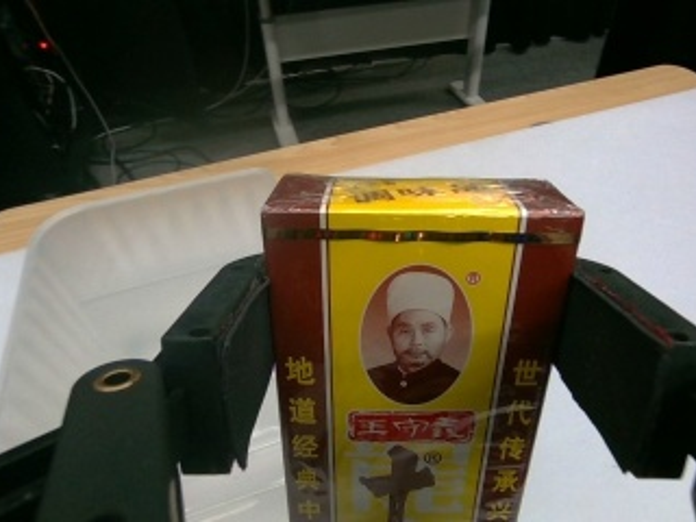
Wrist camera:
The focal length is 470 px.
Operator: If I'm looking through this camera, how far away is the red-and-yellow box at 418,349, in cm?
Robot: 9.1 centimeters
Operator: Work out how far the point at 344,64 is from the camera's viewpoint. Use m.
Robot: 1.803 meters
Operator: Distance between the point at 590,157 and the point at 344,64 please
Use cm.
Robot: 155.4 centimeters
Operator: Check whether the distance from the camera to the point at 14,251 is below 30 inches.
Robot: yep
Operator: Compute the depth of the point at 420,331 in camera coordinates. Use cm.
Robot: 9.0 centimeters
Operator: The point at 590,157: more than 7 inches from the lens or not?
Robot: yep
